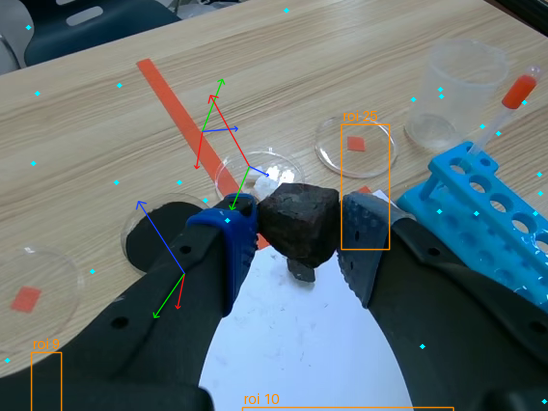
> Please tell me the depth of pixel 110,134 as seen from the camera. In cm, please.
42.7 centimetres
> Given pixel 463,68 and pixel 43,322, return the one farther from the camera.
pixel 463,68
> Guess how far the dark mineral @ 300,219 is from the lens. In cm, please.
13.3 centimetres
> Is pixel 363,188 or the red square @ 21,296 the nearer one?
the red square @ 21,296
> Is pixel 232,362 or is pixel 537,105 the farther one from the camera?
pixel 537,105
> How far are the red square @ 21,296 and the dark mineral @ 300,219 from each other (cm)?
29.7 centimetres
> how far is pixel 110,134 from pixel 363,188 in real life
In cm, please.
28.7 centimetres
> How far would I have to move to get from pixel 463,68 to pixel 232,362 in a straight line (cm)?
38.0 centimetres
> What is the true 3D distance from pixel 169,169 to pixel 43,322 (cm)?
18.4 centimetres
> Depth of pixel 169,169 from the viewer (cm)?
40.1 centimetres
